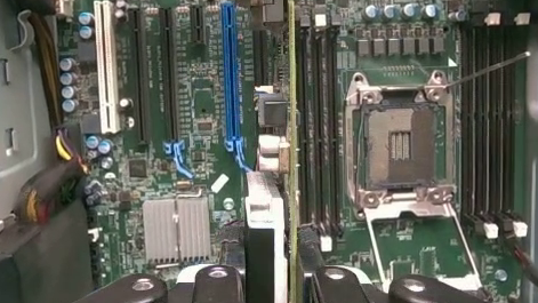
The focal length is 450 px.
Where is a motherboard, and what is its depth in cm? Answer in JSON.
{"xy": [403, 13], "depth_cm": 30.2}
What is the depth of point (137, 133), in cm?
30.7
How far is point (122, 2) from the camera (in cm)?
28.9
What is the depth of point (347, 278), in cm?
10.7
